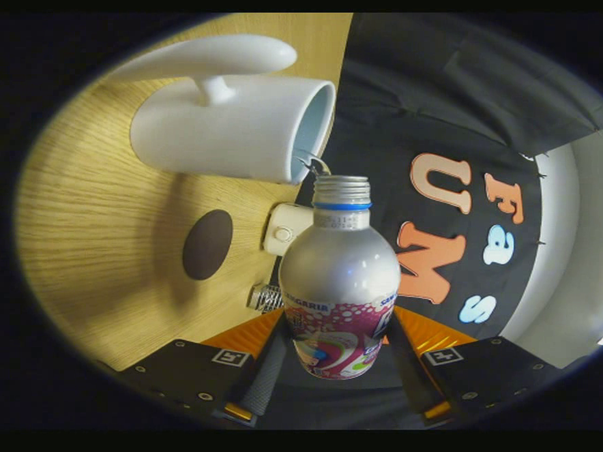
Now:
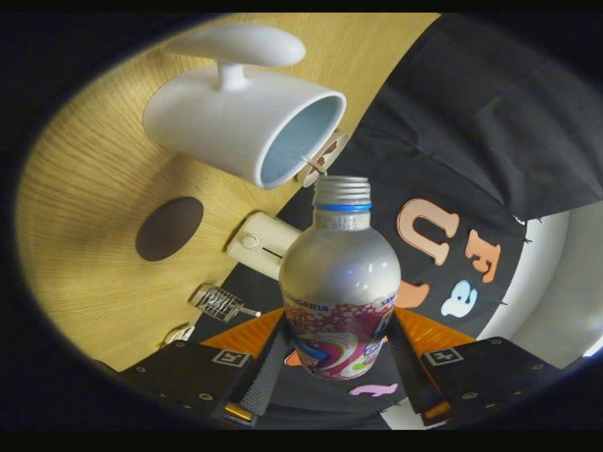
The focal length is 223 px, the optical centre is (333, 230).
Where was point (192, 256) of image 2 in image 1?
[235, 263]
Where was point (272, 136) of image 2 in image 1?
moved
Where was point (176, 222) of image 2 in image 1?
[212, 237]
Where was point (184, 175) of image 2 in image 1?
[201, 192]
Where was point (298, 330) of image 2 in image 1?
on the gripper
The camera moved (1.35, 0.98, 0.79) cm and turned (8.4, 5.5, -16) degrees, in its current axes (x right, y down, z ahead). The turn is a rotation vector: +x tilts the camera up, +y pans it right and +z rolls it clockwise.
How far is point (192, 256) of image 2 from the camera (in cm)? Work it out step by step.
Match in image 1: (235, 263)
Lens distortion: too large to triangulate
Depth by eye: about 28.6 cm
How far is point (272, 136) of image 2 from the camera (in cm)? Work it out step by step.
Match in image 1: it moved, so can't triangulate
Depth by eye: about 7.8 cm
